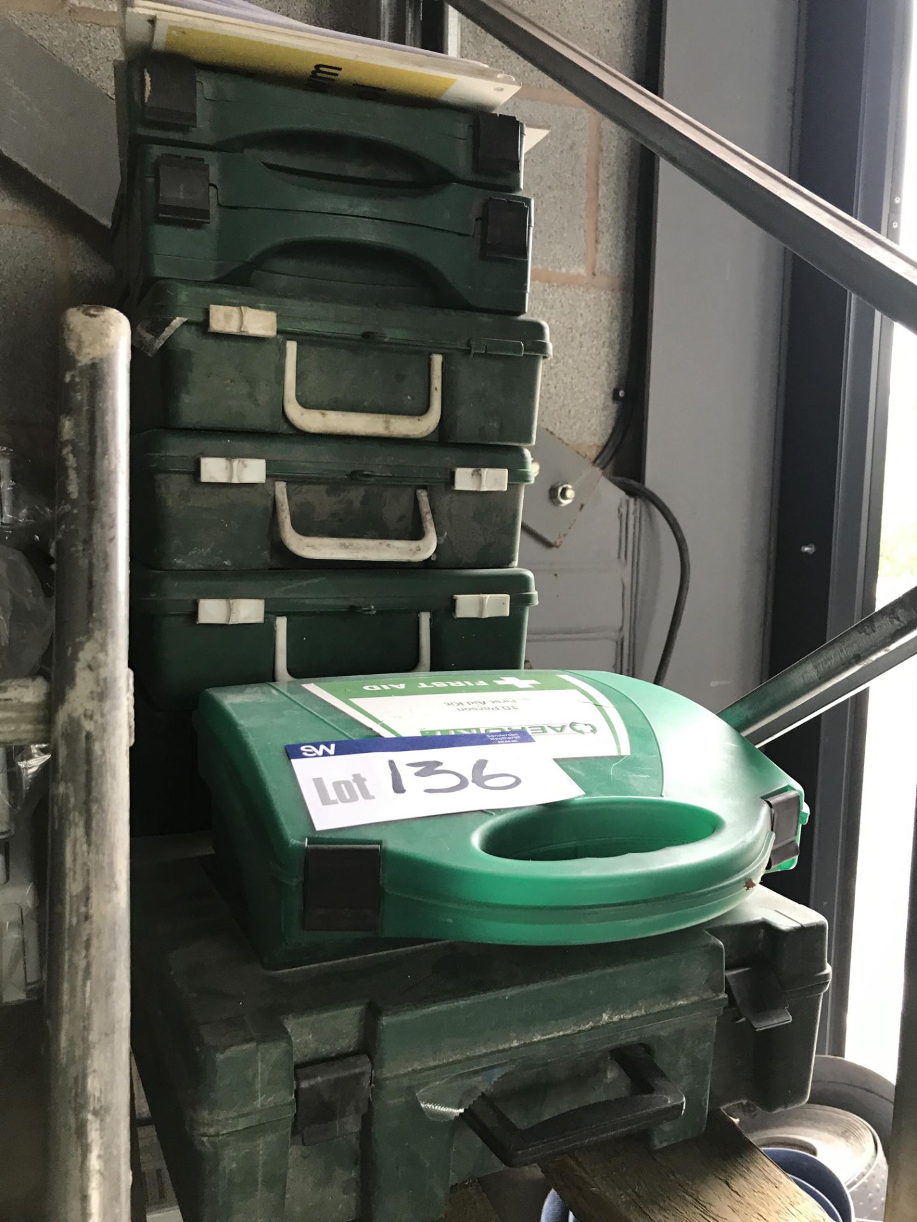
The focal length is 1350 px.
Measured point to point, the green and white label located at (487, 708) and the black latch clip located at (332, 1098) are 21.3 cm apart.
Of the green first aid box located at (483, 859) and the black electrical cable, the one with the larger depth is the black electrical cable.
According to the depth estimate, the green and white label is 70.1 cm from the camera.
